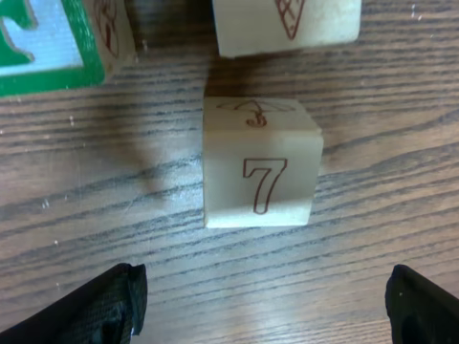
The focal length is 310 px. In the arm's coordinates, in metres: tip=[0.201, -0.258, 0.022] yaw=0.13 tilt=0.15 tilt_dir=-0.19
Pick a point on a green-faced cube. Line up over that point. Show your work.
Green-faced cube: pixel (32, 46)
Where the gripper would land: (241, 217)
Gap right in the picture ≈ -0.043 m
Gap up in the picture ≈ 0.068 m
Picture right, in the arm's axes = (cos(yaw), sin(yaw)) = (cos(0.13), sin(0.13)) = (0.992, 0.130)
Picture up, in the arm's axes = (-sin(yaw), cos(yaw)) = (-0.130, 0.992)
Move = gap right · picture right + gap up · picture up = -0.043 · (0.992, 0.130) + 0.068 · (-0.130, 0.992) = (-0.051, 0.062) m
Target = tip + move = (0.201, -0.258) + (-0.051, 0.062) = (0.150, -0.196) m
Distance to move = √((-0.051)² + 0.062²) = 0.080 m
Lined up before moving (within 0.02 m)? 0.080 ≥ 0.02, so no
